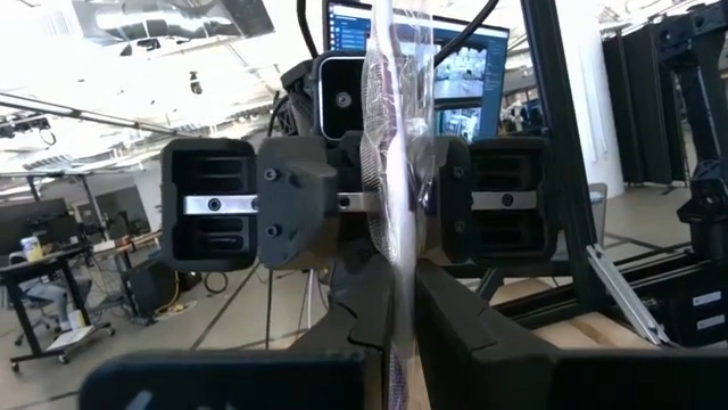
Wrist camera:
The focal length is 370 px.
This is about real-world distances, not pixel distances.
[INFO] distance point <23, 257> to point <419, 339>: 4145 mm
[INFO] depth at point <23, 257>: 3045 mm
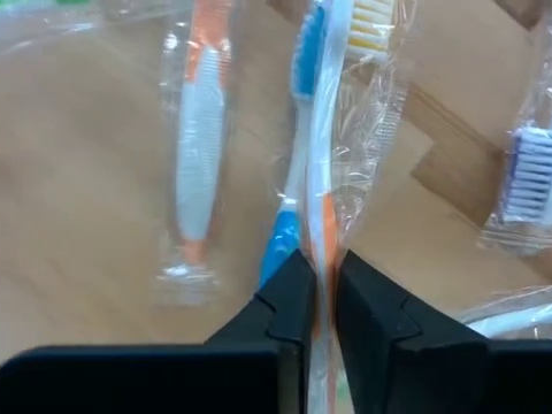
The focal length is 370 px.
[INFO] distance point <282, 48> to point <194, 327>: 102 mm
[INFO] depth at point <282, 48>: 119 mm
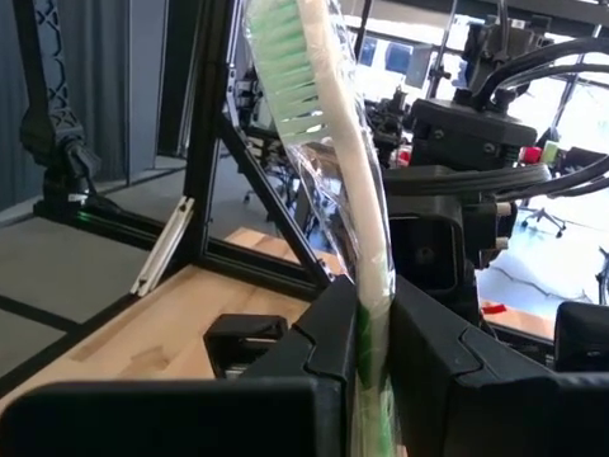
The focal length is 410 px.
[INFO] distance point <387, 125> to point <213, 361>: 1432 mm
[INFO] depth at point <194, 244>: 631 mm
